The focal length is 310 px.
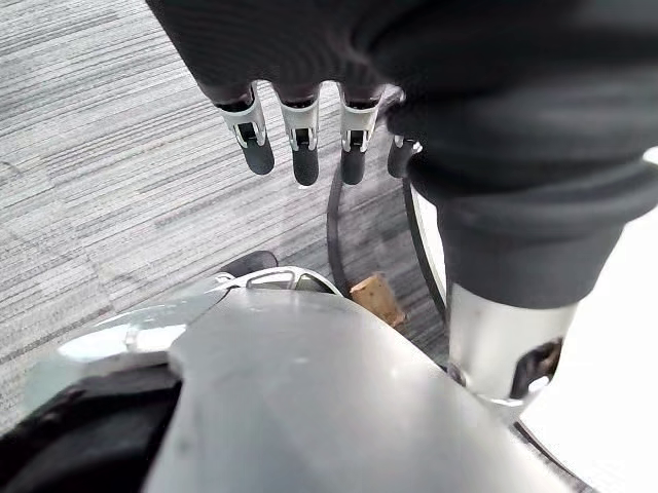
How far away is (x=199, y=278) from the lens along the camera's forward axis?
56.3cm

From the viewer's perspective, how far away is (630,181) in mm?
53

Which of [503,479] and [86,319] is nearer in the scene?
[503,479]

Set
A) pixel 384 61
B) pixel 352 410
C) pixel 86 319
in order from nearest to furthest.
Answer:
pixel 384 61
pixel 352 410
pixel 86 319

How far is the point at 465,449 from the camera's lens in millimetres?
75

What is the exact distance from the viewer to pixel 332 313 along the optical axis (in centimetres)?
15.1

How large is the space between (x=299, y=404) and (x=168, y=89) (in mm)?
692

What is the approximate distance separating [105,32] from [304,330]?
77.2 cm

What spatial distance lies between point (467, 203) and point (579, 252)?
0.075 ft

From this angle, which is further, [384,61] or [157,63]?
[157,63]

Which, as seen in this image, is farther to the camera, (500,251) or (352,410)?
(352,410)

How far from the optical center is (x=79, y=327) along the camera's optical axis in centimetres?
52.0

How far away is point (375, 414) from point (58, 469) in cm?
8.9

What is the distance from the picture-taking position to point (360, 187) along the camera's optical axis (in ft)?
2.096

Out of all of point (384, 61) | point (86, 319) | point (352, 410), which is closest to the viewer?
point (384, 61)

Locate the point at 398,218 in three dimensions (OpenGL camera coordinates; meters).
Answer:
(0.125, 0.079, -0.646)

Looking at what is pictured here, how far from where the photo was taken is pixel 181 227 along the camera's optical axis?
0.567m

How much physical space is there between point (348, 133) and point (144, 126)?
22.71 inches

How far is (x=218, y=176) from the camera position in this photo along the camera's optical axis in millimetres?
590

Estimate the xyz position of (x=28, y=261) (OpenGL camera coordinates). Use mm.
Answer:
(-515, -9, -517)

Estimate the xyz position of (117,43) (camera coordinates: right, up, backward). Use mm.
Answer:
(-416, 402, -588)

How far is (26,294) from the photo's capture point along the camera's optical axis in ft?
1.677

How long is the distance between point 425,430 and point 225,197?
58.0 centimetres
